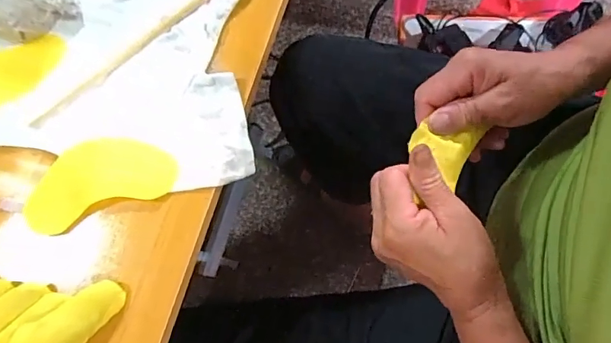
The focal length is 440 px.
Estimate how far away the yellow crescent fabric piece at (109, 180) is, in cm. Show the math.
Endpoints: (22, 213), (174, 158)
Real span ≈ 13.8 cm
Apparent span = √((174 - 22)² + (213 - 158)²) = 162 px
Depth = focal length × real span / apparent span = 440 × 13.8 / 162 = 37.5 cm
